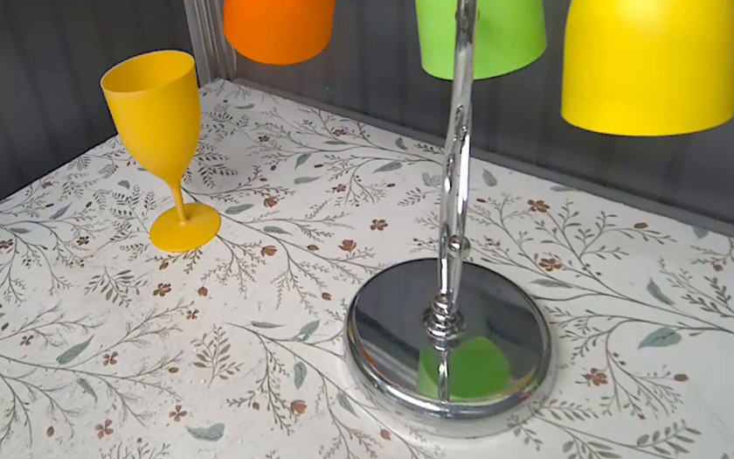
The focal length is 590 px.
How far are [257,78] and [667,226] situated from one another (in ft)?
1.852

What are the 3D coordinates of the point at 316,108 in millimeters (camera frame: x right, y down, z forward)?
(-71, -150, 767)

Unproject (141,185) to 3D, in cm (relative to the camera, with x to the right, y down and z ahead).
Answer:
(-26.3, -4.7, 64.5)

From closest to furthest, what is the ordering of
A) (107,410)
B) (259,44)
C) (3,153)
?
(259,44) < (107,410) < (3,153)

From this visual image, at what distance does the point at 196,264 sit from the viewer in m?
0.545

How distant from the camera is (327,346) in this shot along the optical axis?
1.553ft

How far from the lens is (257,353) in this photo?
1.530 ft

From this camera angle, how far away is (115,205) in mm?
619

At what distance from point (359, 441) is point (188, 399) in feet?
0.419

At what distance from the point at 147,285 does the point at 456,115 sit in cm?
33.1

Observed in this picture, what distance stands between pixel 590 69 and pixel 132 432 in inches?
14.49

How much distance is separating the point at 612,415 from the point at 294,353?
0.212m

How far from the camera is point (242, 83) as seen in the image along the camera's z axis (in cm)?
84.1

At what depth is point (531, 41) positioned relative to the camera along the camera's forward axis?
398 mm

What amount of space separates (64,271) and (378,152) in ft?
1.183

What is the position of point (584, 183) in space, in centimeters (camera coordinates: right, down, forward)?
(20.3, -4.7, 63.7)

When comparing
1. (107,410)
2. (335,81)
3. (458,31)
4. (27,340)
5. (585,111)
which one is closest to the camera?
(458,31)

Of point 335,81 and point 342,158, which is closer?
point 342,158

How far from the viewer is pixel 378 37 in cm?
71.3

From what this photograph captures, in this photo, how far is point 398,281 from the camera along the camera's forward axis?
0.492 m

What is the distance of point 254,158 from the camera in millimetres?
679

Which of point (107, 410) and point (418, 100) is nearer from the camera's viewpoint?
point (107, 410)
